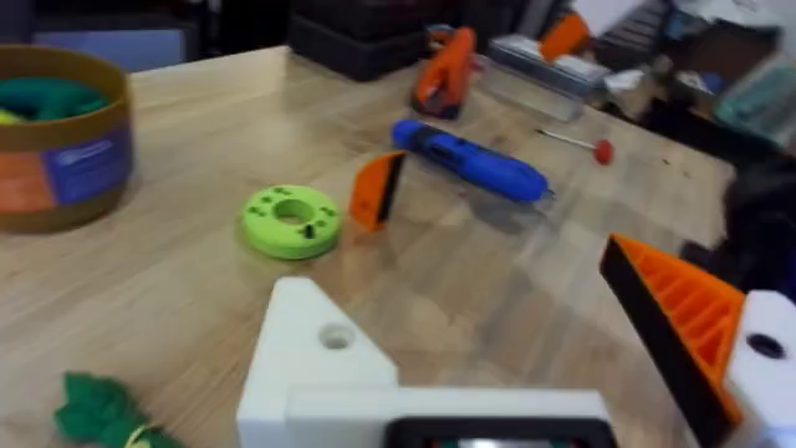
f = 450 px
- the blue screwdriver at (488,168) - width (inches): 1.7
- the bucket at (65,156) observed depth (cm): 32.3
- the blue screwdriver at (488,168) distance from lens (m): 0.535
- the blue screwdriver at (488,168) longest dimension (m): 0.203
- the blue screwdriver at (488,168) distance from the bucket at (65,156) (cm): 40.6
